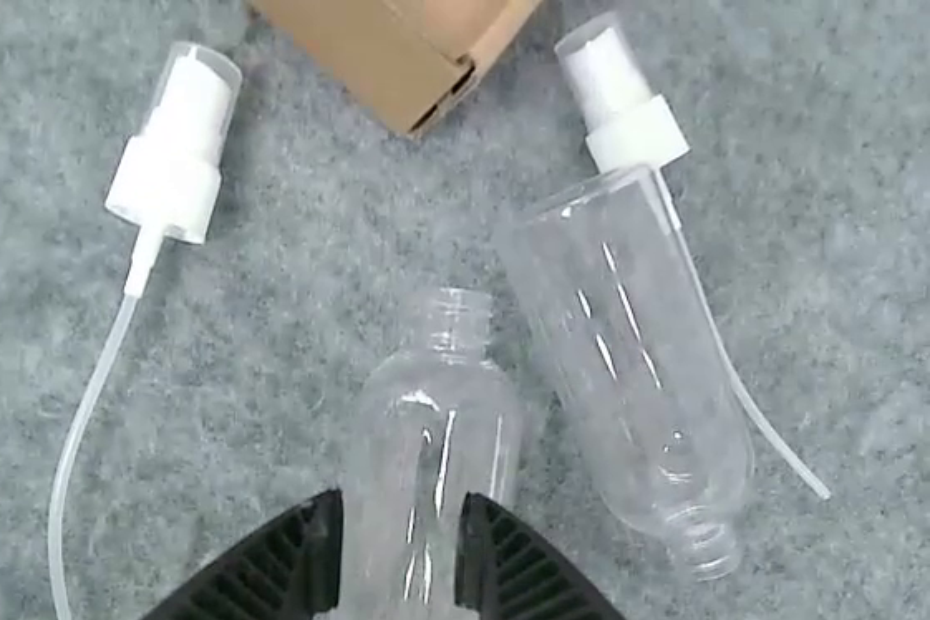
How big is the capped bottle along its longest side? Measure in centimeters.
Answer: 12.5 cm
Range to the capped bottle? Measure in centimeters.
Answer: 21.7 cm
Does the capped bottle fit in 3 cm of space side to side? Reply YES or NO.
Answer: NO
